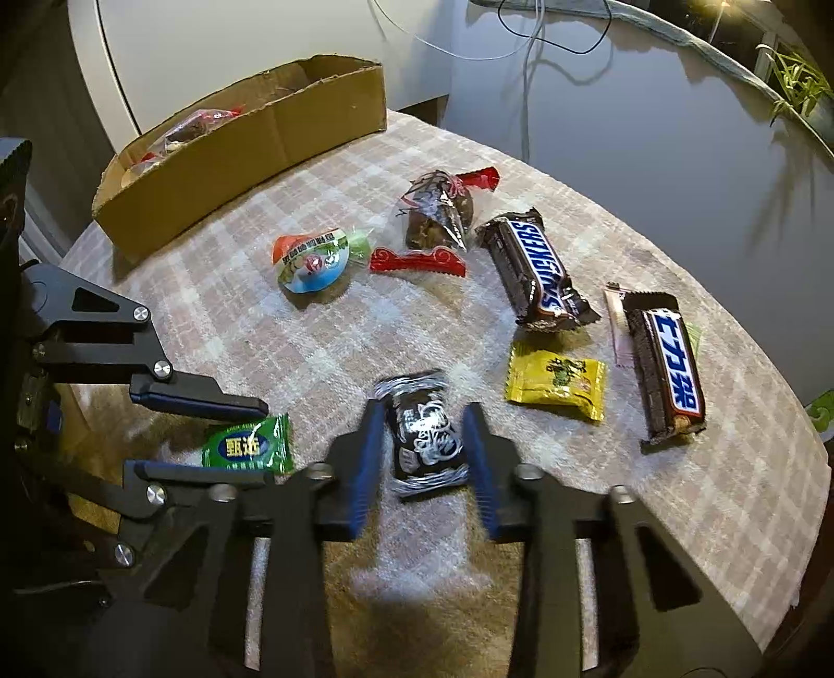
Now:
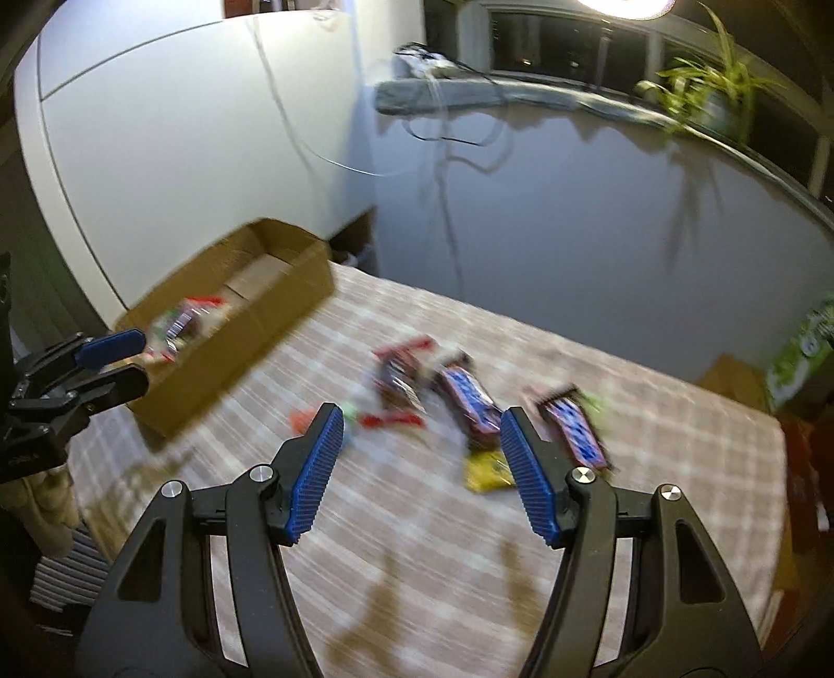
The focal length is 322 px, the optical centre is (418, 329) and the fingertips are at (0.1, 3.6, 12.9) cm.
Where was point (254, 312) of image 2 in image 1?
[274, 120]
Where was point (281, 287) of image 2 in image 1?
[315, 96]
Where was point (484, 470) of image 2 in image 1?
[536, 372]
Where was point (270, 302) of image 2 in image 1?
[299, 115]
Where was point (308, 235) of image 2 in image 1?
[363, 62]
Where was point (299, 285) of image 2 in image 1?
[341, 105]
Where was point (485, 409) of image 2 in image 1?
[553, 283]
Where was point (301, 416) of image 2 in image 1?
[291, 241]
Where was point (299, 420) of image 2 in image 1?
[287, 245]
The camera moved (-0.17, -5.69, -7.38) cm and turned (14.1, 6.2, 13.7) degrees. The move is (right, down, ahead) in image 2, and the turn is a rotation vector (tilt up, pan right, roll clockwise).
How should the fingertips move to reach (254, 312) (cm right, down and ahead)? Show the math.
In image 1: (274, 120)
Lens distortion: too large to triangulate
Estimated depth ≈ 25.9 cm
Right of the camera ≈ -14.6 cm
Down from the camera ≈ -1.5 cm
From the fingertips = (right, down, depth) - fingertips = (-14.6, -1.5, 25.9) - (0.1, 3.6, 12.9) = (-14.7, -5.1, 13.0) cm
Is that point where the fingertips would close? no
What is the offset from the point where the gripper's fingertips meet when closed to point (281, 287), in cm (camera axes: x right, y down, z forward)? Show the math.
In image 1: (315, 96)
Lens distortion: too large to triangulate
Estimated depth ≈ 27.6 cm
Right of the camera ≈ -12.7 cm
Down from the camera ≈ -3.9 cm
From the fingertips = (right, down, depth) - fingertips = (-12.7, -3.9, 27.6) - (0.1, 3.6, 12.9) = (-12.8, -7.5, 14.7) cm
Is that point where the fingertips would close? no
